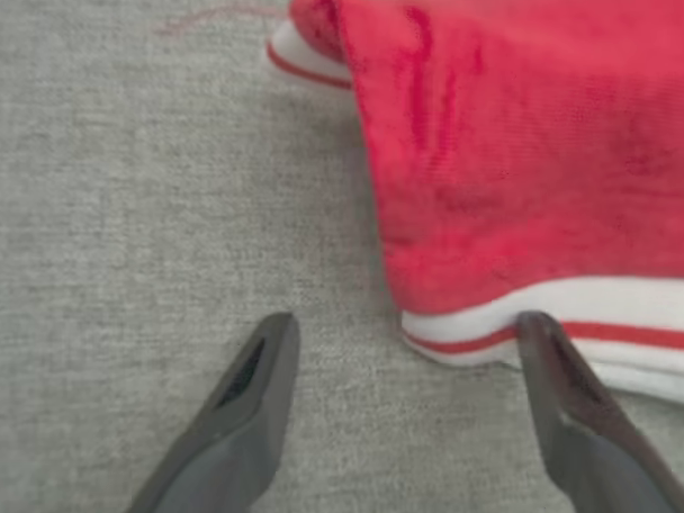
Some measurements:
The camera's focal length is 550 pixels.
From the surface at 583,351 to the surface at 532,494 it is 30 mm.
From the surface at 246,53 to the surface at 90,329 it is 66 mm.
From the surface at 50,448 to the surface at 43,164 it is 51 mm.
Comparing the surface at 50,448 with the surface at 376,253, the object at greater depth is the surface at 376,253.
